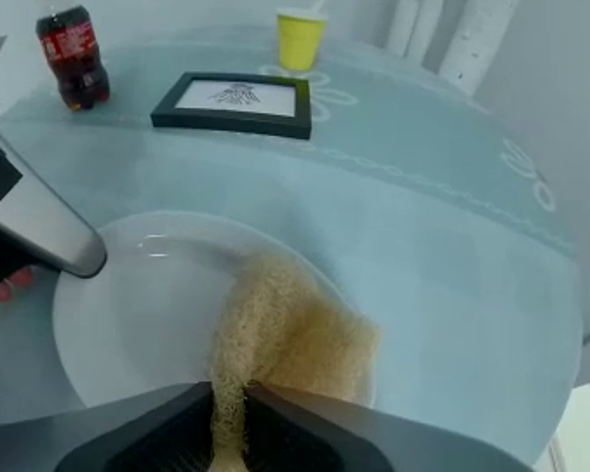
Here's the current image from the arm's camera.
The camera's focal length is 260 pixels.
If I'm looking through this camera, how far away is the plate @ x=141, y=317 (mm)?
119 mm

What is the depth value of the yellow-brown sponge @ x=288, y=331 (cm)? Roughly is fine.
12 cm

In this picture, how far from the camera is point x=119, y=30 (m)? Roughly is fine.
0.48 m

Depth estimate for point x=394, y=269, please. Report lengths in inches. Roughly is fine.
7 in

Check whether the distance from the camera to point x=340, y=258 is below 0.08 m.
No

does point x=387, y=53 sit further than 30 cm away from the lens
Yes

